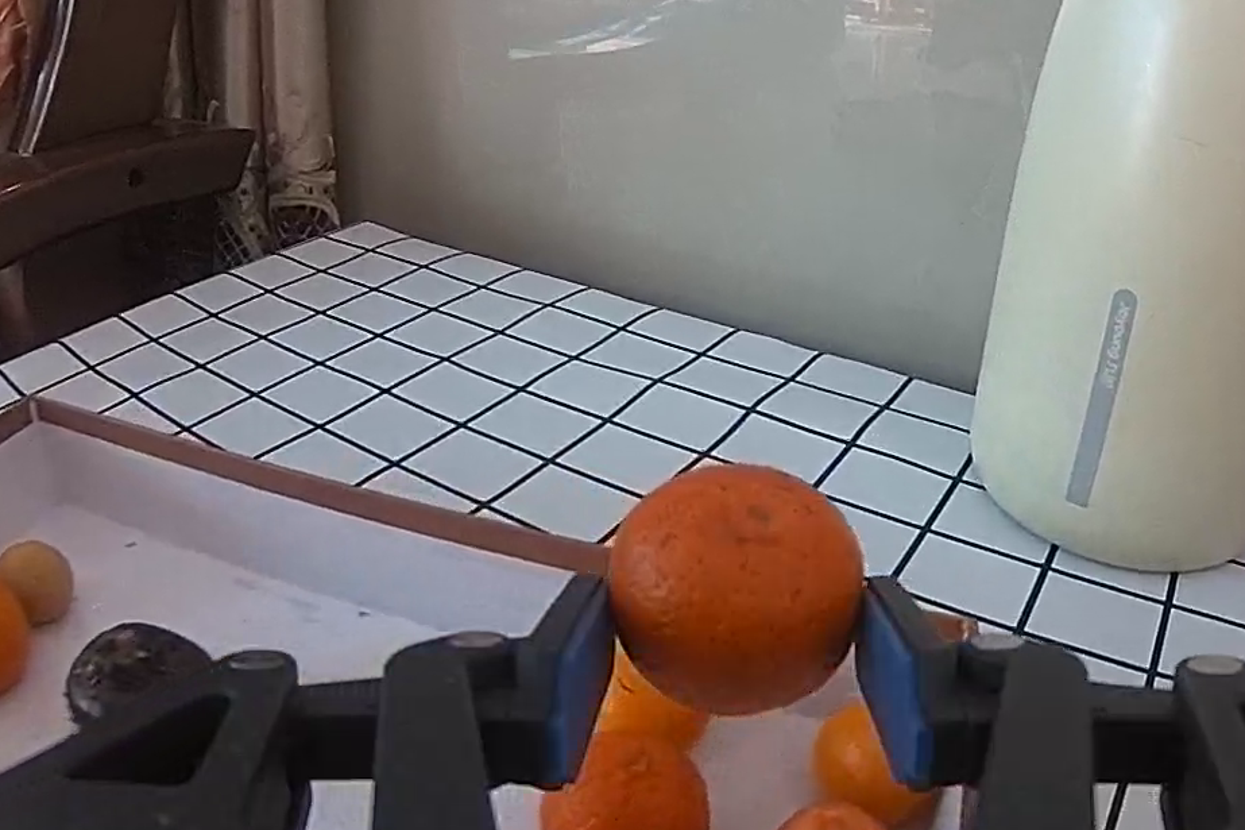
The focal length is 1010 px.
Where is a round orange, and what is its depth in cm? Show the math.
Pixel: (734, 567)
Edge pixels: (735, 466), (735, 714)
Size in the image = 714 - 466 = 248 px
True size ≈ 3.7 cm
Depth = focal length * true size / size in the image = 1010 * 3.7 / 248 = 15.1 cm
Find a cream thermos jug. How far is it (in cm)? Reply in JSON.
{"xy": [1183, 215], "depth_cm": 30.1}
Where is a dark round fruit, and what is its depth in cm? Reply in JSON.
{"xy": [135, 653], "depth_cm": 22.7}
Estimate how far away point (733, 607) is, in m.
0.135
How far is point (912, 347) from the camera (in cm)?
52.3
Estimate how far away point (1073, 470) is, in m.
0.343
